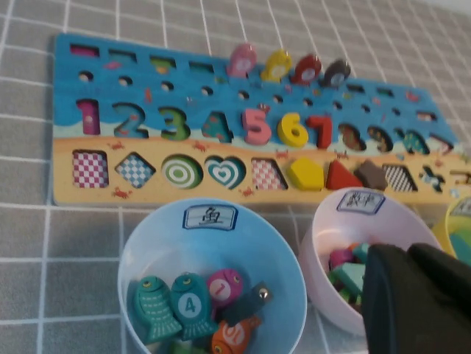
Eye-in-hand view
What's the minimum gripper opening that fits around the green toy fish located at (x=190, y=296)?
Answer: 2.3 centimetres
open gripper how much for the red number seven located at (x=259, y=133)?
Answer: 2.3 centimetres
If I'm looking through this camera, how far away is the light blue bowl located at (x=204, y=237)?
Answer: 32.5 centimetres
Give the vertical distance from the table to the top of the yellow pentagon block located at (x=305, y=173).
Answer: 1.6 centimetres
